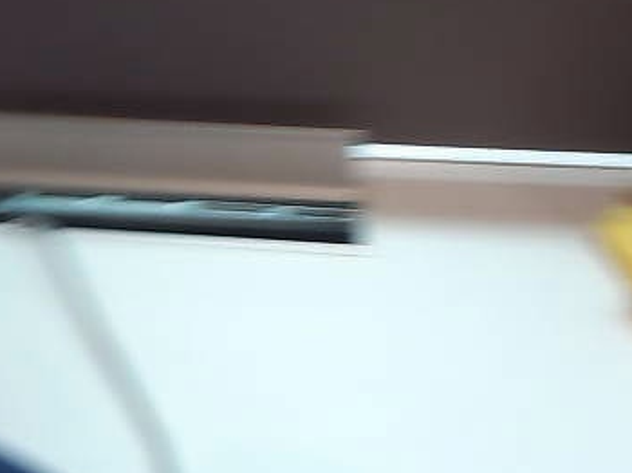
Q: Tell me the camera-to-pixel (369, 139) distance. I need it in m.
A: Approx. 0.766 metres
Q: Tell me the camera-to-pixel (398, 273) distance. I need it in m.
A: Approx. 0.650 metres
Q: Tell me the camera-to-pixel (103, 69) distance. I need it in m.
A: Approx. 0.730 metres
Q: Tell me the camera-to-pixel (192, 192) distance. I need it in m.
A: Approx. 0.739 metres
